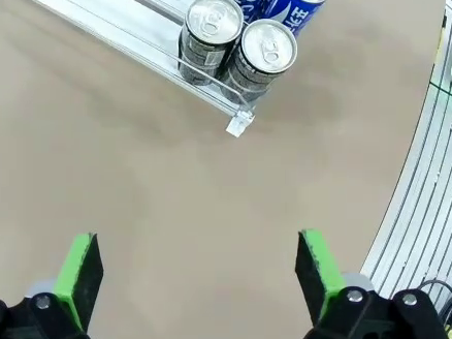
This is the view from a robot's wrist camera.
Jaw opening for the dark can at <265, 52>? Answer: 4.7 centimetres
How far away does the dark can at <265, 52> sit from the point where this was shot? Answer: 32.1 centimetres
